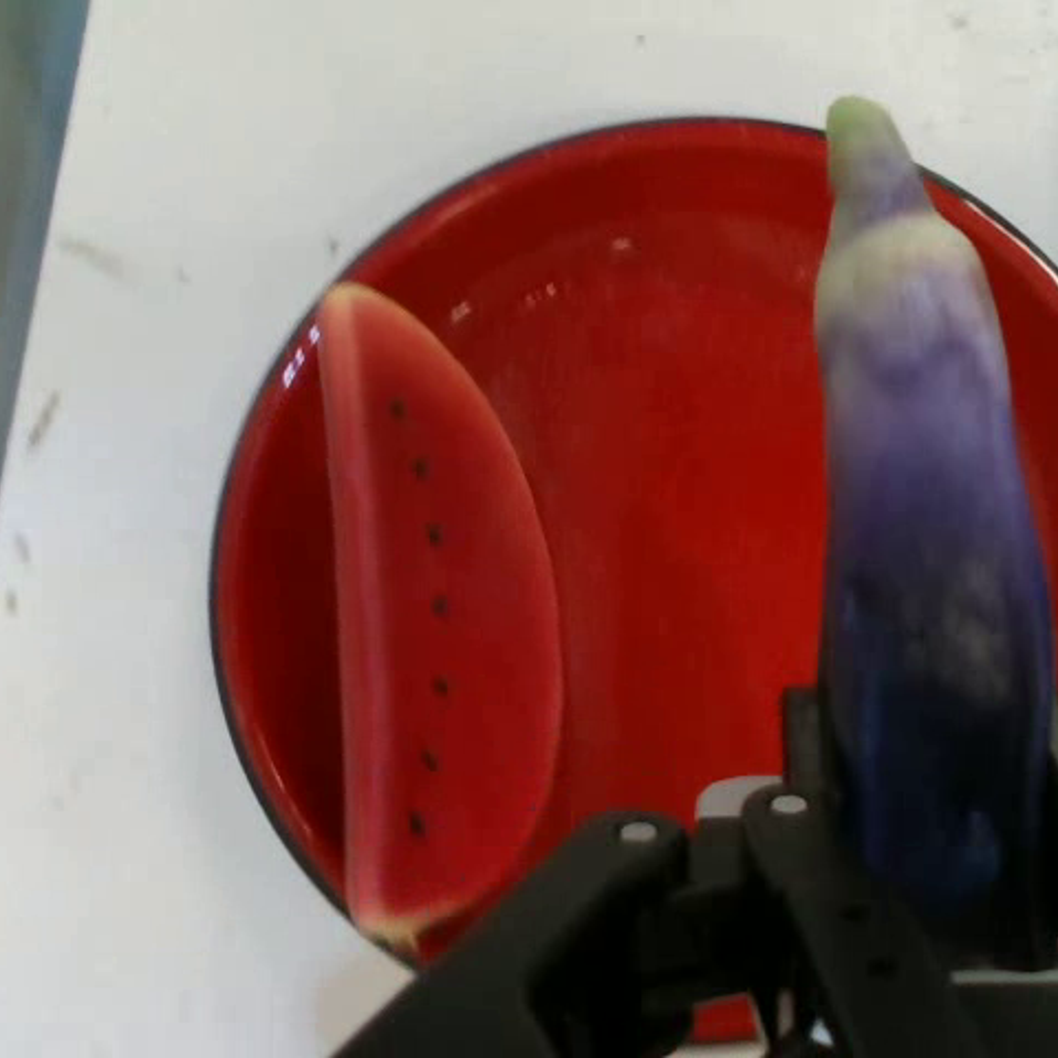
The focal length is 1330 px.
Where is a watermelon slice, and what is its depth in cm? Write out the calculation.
Location: (448, 607)
Endpoints: (430, 333), (459, 910)
Size in pixels = sqrt((459 - 430)^2 + (910 - 333)^2) = 578 px
Actual size: about 13.5 cm
Distance from the camera = focal length * actual size / size in pixels = 1330 * 13.5 / 578 = 31.1 cm
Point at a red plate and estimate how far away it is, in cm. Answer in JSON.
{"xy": [616, 276], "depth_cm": 38.7}
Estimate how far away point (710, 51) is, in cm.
40.8
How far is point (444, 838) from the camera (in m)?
0.285
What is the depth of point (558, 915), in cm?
11.9
